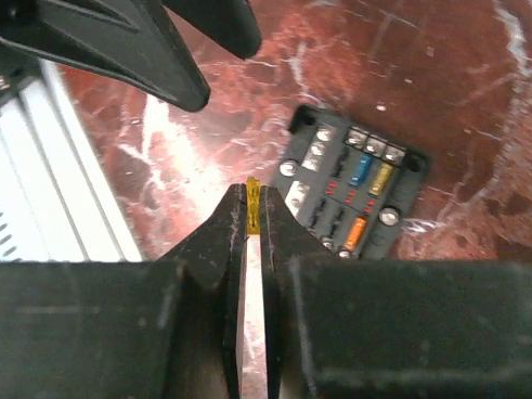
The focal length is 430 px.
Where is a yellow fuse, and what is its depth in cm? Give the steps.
Location: (384, 174)
Opposite edges: (373, 195), (388, 165)
Size in pixels = √((388 - 373)² + (195 - 165)²) = 34 px
Actual size ≈ 2.0 cm
Distance from the camera = focal length × actual size / size in pixels = 430 × 2.0 / 34 = 25.3 cm
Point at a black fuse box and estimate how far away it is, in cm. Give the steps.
Location: (348, 181)
Opposite edges: (282, 158), (405, 215)
Size in pixels = √((405 - 282)² + (215 - 158)²) = 136 px
Actual size ≈ 8.3 cm
Distance from the camera = focal length × actual size / size in pixels = 430 × 8.3 / 136 = 26.2 cm
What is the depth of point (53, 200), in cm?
35.2
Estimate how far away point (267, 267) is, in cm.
7.7
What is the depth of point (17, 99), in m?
0.373
